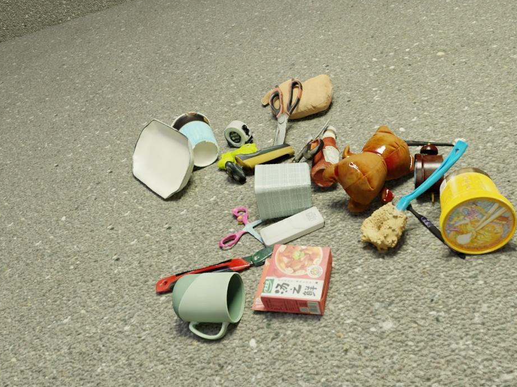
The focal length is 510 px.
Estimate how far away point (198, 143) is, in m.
1.238
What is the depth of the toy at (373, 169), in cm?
102.7
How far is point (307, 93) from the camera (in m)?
1.323
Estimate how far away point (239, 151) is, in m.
1.234
